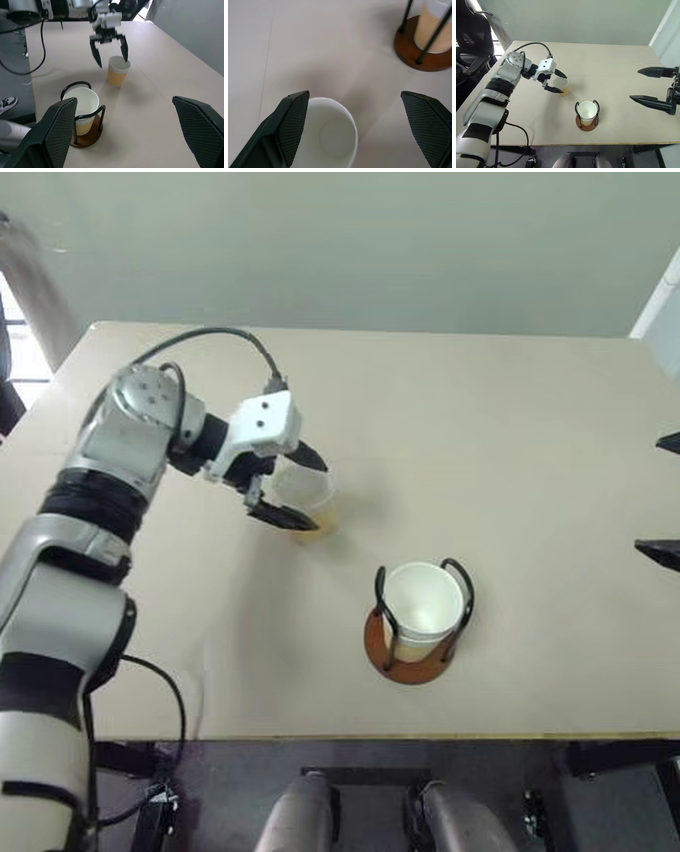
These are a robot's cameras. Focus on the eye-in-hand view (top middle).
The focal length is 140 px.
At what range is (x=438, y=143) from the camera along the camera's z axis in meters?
0.065

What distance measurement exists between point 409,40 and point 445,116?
0.196 meters

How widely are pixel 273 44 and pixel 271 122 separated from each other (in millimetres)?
300

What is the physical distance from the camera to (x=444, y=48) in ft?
0.651

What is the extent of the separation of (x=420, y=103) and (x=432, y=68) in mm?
162

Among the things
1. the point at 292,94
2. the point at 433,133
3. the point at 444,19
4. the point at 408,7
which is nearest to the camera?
the point at 433,133

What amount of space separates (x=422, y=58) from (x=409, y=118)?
0.140 meters

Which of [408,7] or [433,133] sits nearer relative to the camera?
[433,133]

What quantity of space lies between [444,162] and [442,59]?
0.195 meters

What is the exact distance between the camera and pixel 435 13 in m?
0.158

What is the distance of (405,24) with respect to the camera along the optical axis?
0.719 ft

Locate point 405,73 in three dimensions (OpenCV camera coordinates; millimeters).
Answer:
(107, -19, 223)

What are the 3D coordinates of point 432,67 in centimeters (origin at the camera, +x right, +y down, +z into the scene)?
(14.0, -2.6, 20.7)

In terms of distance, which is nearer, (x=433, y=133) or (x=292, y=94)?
(x=433, y=133)

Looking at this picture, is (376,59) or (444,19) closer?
(444,19)

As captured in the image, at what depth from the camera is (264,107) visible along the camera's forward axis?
26.4 centimetres

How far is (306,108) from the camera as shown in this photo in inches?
3.80

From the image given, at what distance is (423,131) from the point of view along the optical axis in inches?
2.99

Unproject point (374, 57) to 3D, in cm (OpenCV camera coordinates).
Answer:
(6.0, -4.8, 24.2)

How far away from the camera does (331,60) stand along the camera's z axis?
0.259 m

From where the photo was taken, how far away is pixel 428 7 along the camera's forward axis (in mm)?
162

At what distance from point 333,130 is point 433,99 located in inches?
6.15

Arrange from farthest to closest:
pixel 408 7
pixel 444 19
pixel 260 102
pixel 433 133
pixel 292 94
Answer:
pixel 260 102 > pixel 408 7 > pixel 444 19 > pixel 292 94 > pixel 433 133
